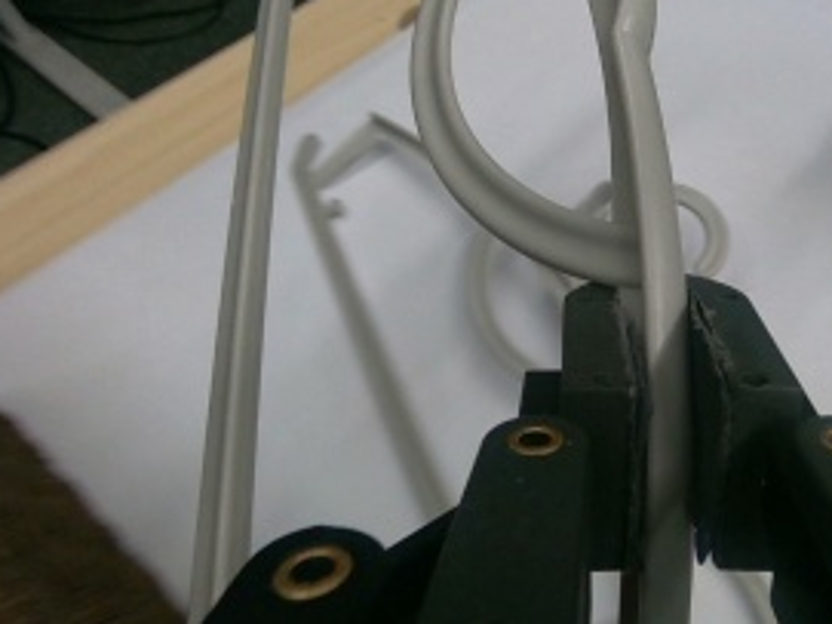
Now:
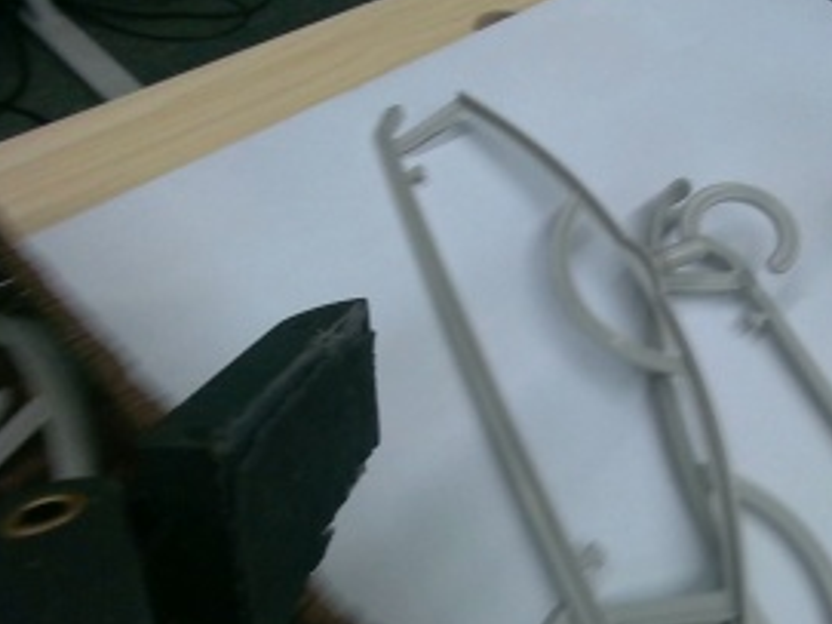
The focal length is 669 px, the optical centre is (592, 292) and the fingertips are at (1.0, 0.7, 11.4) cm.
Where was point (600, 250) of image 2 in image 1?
[523, 270]
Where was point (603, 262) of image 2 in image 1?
[526, 284]
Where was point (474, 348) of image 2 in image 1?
[396, 393]
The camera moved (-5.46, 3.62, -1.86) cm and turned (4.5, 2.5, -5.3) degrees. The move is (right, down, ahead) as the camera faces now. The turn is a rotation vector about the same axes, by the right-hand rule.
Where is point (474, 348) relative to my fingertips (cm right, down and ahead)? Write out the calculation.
In image 1: (396, 393)
Lens distortion: small
Corrected for the turn = (396, 393) rotated by (-4.5, -2.5, 5.3) degrees = (350, 429)
Shift in x = 350 - 474 = -124 px
Pixels from centre = 350 - 592 = -242 px
Depth = (focal length * move right - pixels from centre * move ahead) / shift = (669 * (-5.46) - (-242) * (-1.86)) / (-124) = (-3652.74 - 450.12) / (-124) = -4102.86 / (-124) = 33.1 cm
Right of the camera = (x - centre x) * depth / focal length = (474 - 592) * 33.1 / 669 = -5.8 cm
Down from the camera = (y - centre y) * depth / focal length = (348 - 292) * 33.1 / 669 = 2.8 cm
Offset = (right, down, depth) - fingertips = (-5.8, 2.8, 33.1) - (1.0, 0.7, 11.4) = (-6.8, 2.1, 21.7) cm
Between the fingers? no
